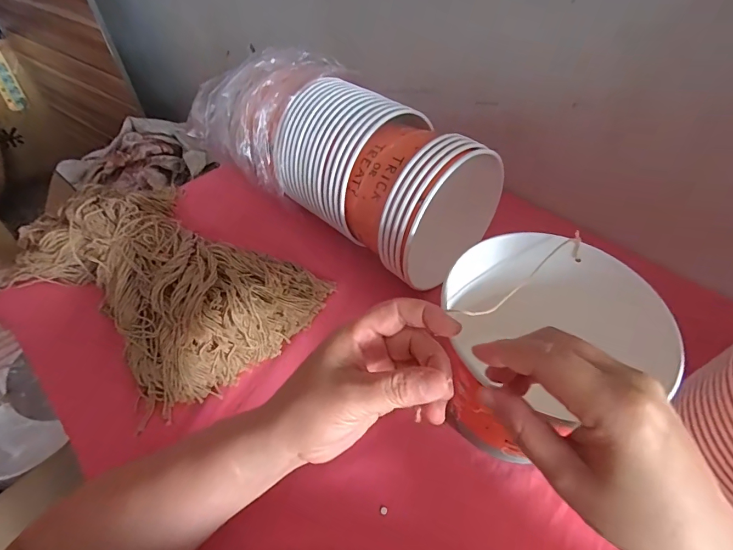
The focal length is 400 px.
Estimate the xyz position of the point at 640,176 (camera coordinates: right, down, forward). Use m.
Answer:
(0.310, -0.112, 0.453)

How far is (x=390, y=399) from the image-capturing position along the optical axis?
21.6 cm

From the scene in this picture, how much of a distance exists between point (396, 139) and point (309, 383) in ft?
0.926

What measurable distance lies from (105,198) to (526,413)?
53.5 cm

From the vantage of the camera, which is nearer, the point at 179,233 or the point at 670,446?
the point at 670,446

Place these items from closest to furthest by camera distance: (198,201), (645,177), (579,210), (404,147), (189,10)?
(404,147), (645,177), (579,210), (198,201), (189,10)

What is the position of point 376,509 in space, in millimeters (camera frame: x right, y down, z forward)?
(8, 192, 328)

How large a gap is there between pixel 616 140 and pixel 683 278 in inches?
6.79

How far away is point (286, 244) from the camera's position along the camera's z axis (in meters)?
0.622

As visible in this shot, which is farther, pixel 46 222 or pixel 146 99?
pixel 146 99

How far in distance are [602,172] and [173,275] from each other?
0.502m

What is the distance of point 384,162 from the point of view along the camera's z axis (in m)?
0.400

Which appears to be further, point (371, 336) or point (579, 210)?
point (579, 210)

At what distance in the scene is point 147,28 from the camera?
1.141 m

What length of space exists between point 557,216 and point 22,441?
0.905m

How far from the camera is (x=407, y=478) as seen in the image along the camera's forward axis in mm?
344

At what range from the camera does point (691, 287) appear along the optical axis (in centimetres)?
40.6

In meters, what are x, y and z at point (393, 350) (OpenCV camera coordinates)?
(0.017, 0.048, 0.253)

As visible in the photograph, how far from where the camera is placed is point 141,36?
1146 millimetres

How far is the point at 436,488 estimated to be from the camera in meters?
0.339

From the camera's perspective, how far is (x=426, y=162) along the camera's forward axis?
0.372 meters

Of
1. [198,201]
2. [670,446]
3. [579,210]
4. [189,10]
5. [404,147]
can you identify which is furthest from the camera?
[189,10]

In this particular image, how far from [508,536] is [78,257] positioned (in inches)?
20.73
